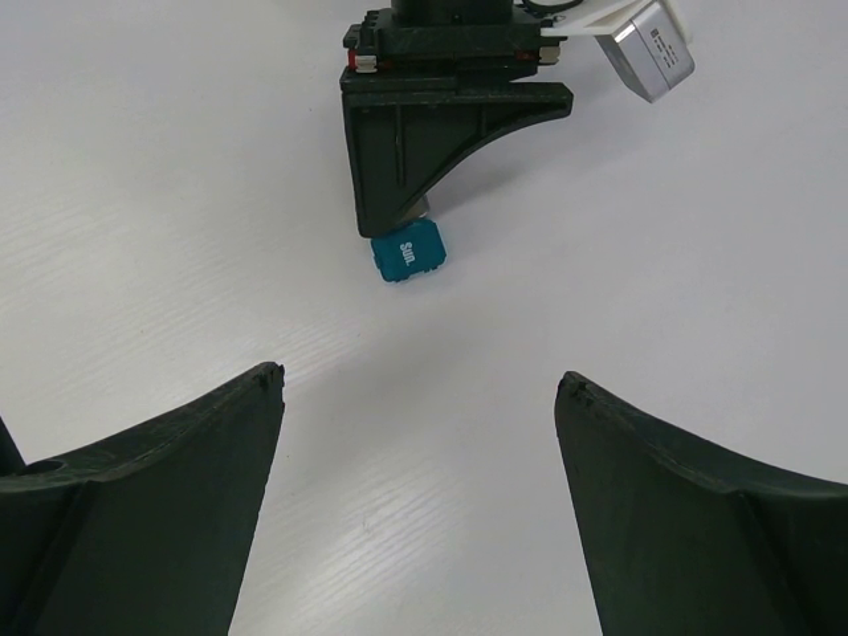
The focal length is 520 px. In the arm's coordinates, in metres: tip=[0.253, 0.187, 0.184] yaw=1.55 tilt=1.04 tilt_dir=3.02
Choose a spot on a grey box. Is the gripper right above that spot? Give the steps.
Grey box: at (649, 53)
Where the gripper would land: (372, 390)
Error right in the picture ≈ 0.109 m
Error up in the picture ≈ 0.146 m
Picture right, in the arm's axes = (cos(yaw), sin(yaw)) = (cos(1.55), sin(1.55)) = (0.021, 1.000)
Picture up, in the arm's axes = (-sin(yaw), cos(yaw)) = (-1.000, 0.021)
Move = error right * picture right + error up * picture up = 0.109 * (0.021, 1.000) + 0.146 * (-1.000, 0.021) = (-0.144, 0.112) m
Goal = tip + move = (0.253, 0.187) + (-0.144, 0.112) = (0.109, 0.299) m
Distance to move = sqrt((-0.144)^2 + 0.112^2) = 0.182 m
Lined up (within 0.02 m)? 0.182 >= 0.02, so no
